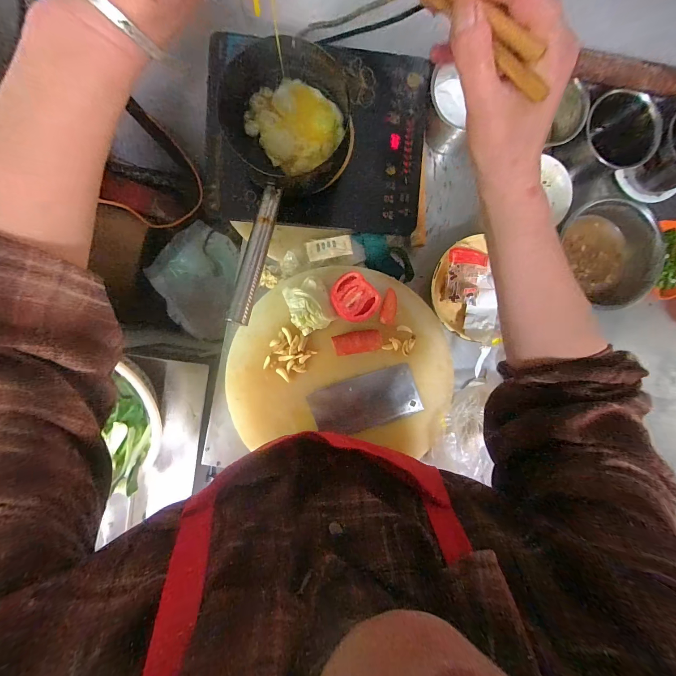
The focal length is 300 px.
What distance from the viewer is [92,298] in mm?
203

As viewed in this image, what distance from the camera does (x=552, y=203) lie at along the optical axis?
1.900 ft

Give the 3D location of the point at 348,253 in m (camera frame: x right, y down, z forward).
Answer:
(0.019, -0.157, 0.555)

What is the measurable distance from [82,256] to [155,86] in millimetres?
911

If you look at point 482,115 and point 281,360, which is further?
point 281,360

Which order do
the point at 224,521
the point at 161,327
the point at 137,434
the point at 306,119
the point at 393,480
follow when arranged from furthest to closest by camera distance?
the point at 161,327
the point at 137,434
the point at 306,119
the point at 393,480
the point at 224,521

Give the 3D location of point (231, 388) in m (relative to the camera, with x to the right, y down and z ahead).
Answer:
(-0.190, 0.090, 0.535)

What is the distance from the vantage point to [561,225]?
0.56 meters

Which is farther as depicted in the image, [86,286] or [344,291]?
[344,291]

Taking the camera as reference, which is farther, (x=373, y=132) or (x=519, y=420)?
(x=373, y=132)

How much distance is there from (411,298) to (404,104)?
0.32 metres

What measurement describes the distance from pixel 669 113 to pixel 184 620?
35.78 inches

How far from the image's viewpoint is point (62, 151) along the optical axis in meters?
0.18

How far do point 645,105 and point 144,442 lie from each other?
1.03m

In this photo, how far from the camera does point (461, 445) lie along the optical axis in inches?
21.47

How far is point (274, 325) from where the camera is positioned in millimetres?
527

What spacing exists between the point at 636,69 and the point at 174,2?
655 millimetres

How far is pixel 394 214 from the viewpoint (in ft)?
1.71

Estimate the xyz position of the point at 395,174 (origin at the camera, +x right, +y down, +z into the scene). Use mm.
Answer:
(98, -277, 511)

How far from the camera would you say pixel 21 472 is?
0.506 ft

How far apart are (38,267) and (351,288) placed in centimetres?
36.7

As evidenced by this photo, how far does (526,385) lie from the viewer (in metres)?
0.27

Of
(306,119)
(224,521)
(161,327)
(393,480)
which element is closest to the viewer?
(224,521)
